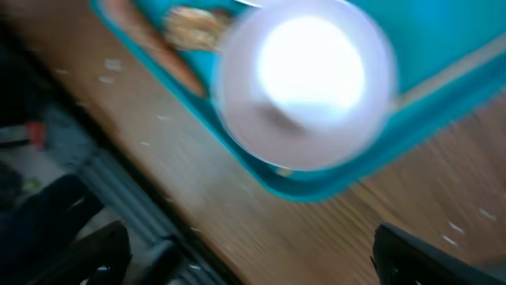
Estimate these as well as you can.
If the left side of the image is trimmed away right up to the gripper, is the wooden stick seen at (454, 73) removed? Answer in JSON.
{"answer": "no"}
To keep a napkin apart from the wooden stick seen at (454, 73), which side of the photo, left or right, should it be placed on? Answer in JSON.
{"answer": "left"}
